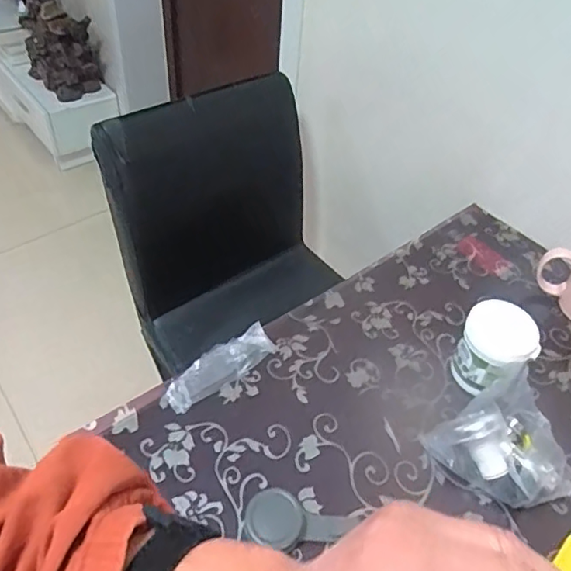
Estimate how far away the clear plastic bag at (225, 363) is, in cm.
70.3
